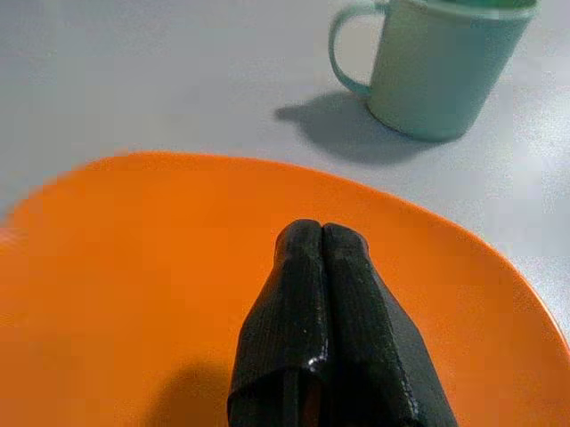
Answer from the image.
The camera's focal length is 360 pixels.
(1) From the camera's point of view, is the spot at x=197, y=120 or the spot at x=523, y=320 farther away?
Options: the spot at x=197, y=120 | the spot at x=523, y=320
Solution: the spot at x=197, y=120
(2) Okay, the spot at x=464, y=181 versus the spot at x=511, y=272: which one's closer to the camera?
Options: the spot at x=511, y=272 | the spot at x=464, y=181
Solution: the spot at x=511, y=272
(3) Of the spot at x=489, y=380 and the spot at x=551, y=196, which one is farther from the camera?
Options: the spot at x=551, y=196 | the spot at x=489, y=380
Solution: the spot at x=551, y=196
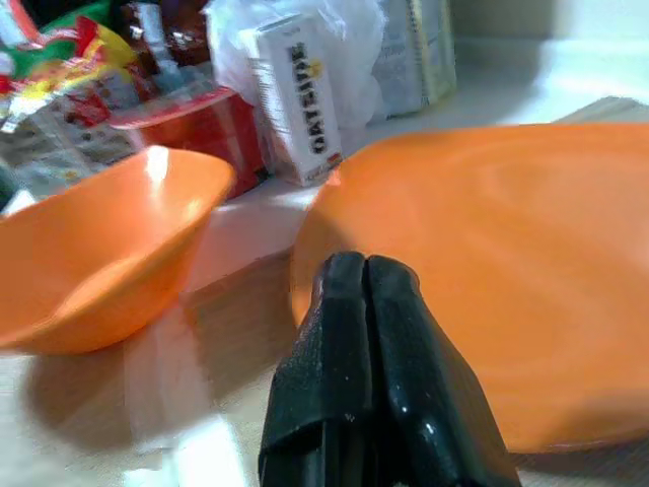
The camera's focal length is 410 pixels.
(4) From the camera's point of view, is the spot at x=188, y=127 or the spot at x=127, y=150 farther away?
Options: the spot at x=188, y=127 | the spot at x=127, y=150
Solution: the spot at x=127, y=150
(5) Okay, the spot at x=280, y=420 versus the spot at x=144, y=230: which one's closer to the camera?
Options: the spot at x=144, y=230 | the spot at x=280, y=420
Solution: the spot at x=280, y=420
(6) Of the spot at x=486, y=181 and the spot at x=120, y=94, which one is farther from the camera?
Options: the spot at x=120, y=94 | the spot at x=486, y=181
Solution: the spot at x=120, y=94
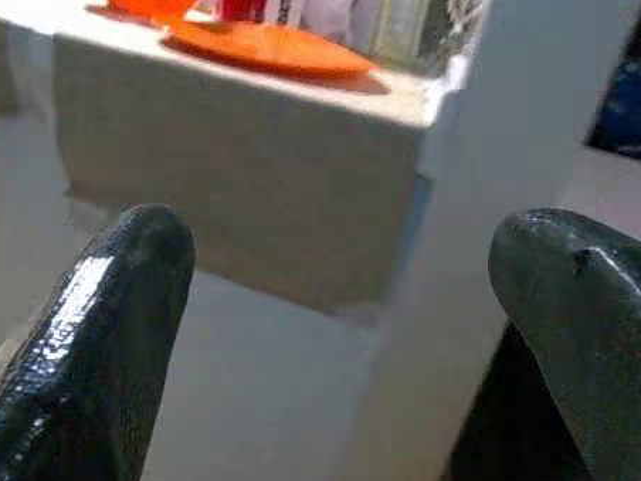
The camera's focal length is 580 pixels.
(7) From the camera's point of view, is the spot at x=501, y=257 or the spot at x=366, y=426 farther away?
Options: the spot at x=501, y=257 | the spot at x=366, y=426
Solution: the spot at x=366, y=426
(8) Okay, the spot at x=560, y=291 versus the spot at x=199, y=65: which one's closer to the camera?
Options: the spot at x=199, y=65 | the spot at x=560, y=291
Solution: the spot at x=560, y=291
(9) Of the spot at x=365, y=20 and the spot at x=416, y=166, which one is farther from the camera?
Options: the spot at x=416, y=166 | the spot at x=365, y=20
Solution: the spot at x=365, y=20
